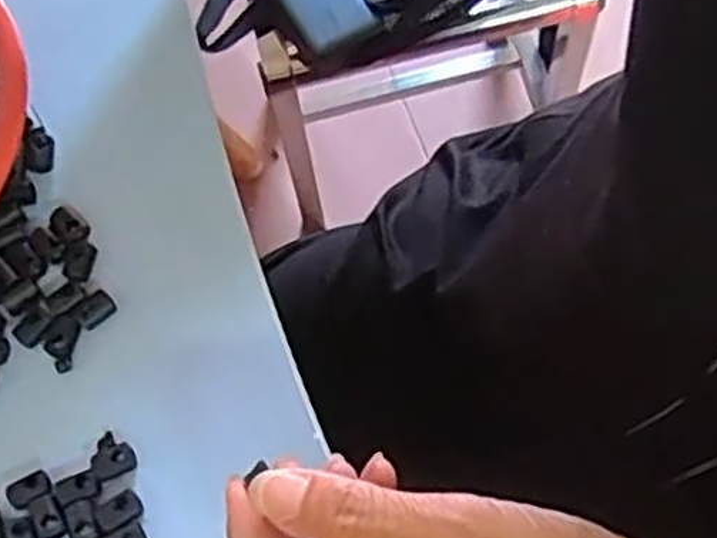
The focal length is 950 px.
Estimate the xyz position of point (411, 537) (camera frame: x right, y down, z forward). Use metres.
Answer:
(0.014, 0.072, 0.252)

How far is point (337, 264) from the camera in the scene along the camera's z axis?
22.84 inches

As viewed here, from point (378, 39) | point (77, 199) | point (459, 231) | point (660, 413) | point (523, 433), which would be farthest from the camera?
point (378, 39)

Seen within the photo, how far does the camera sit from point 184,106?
1.285ft

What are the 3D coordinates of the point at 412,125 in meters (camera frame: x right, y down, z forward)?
(0.061, -0.161, 1.093)

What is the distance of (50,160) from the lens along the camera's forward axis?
1.276 feet

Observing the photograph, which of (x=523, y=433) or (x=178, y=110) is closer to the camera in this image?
(x=178, y=110)

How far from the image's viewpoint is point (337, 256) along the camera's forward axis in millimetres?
584

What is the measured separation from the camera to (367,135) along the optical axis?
3.556ft

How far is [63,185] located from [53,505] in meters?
0.131

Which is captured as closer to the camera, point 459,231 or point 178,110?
point 178,110

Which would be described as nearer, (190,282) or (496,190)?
(190,282)

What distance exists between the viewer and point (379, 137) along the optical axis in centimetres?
108.8

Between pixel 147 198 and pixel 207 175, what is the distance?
0.084 ft

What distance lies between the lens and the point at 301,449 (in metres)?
0.336

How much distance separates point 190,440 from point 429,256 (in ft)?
0.791

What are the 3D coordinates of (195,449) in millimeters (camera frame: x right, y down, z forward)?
(-59, 65, 338)

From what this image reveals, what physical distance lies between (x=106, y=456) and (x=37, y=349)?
0.052m

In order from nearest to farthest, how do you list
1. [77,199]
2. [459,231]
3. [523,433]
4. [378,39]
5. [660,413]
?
[660,413] < [77,199] < [523,433] < [459,231] < [378,39]

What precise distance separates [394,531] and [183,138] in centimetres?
20.0

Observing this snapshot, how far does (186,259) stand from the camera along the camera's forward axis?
14.65 inches

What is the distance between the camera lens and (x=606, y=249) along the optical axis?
14.24 inches

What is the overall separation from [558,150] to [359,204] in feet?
2.008
